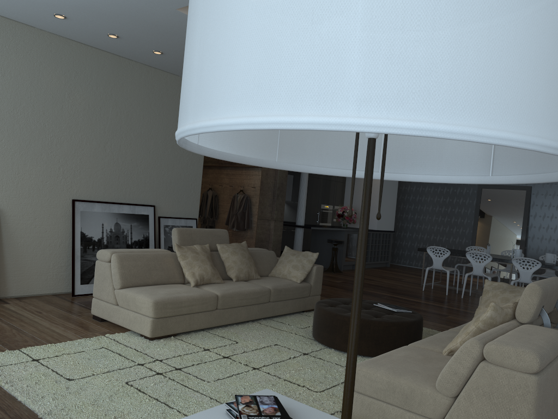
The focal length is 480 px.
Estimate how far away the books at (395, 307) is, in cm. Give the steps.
Edges: (373, 304), (412, 312)
Actual span ≈ 38.9 cm
Span in pixels = √((412 - 373)² + (312 - 304)²) = 40 px
Distance from the camera = focal length × actual span / span in pixels = 480 × 38.9 / 40 = 466.8 cm
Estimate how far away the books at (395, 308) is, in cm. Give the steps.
Edges: (373, 304), (411, 312)
Actual span ≈ 38.8 cm
Span in pixels = √((411 - 373)² + (312 - 304)²) = 39 px
Distance from the camera = focal length × actual span / span in pixels = 480 × 38.8 / 39 = 477.5 cm
